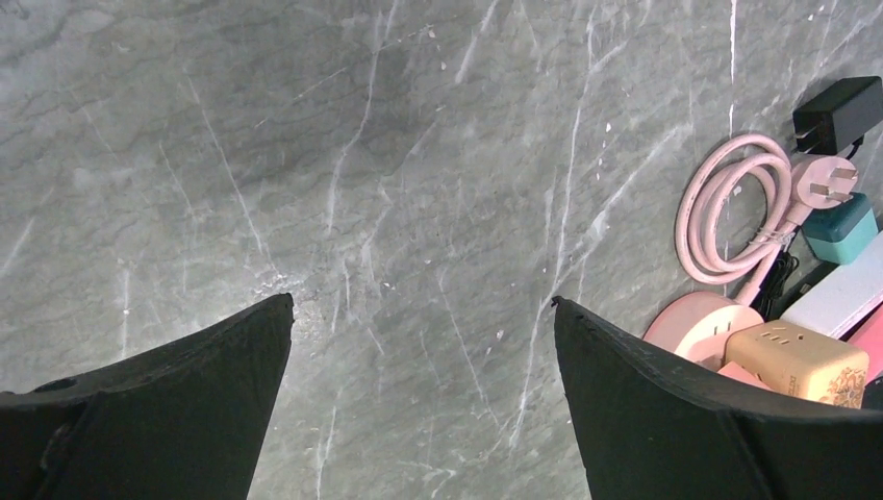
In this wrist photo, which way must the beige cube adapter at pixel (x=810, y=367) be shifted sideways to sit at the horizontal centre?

left

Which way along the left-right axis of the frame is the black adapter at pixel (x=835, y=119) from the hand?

right

